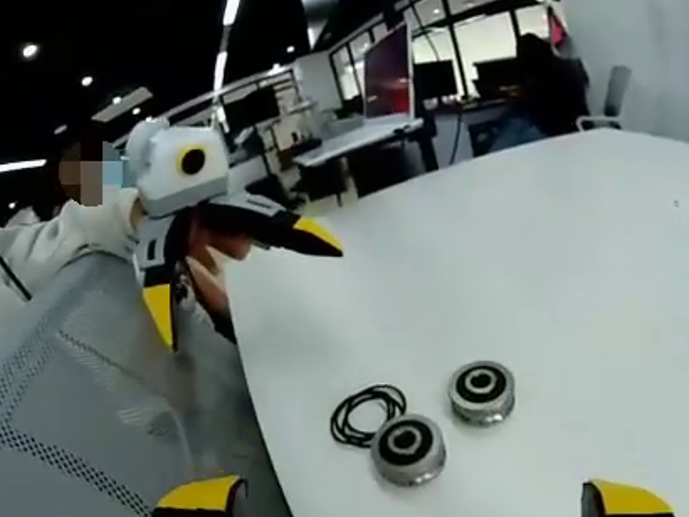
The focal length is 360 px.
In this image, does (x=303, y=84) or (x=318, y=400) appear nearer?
(x=318, y=400)

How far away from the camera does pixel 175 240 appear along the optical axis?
27.6 cm

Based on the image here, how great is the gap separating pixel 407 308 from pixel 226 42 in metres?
4.764

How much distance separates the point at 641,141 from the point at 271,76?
5.167m

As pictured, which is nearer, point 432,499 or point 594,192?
point 432,499

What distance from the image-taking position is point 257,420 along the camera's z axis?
0.825ft

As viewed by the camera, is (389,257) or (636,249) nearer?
(636,249)

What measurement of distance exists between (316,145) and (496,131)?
150.3 cm

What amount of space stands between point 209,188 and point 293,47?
5.380 meters

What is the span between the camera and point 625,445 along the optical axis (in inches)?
5.13

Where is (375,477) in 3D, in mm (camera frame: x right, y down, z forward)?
(14, 126, 178)

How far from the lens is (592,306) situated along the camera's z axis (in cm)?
23.9

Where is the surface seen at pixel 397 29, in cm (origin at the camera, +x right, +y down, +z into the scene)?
(8.7, -51.4, 66.8)

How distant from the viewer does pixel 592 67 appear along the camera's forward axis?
1633 mm

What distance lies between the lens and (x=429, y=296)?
325mm

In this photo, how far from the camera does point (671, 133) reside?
1212mm

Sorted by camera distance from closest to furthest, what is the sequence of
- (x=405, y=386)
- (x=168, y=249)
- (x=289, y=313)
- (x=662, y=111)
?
(x=405, y=386)
(x=168, y=249)
(x=289, y=313)
(x=662, y=111)

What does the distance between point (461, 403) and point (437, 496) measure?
0.057 meters

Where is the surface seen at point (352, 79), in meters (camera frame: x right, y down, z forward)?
(0.000, -2.667, 4.840)

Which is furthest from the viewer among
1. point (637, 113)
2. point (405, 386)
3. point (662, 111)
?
point (637, 113)

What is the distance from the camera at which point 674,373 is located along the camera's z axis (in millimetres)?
151

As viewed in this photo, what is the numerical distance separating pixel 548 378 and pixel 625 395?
0.182 feet

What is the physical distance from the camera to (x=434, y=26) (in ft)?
11.558
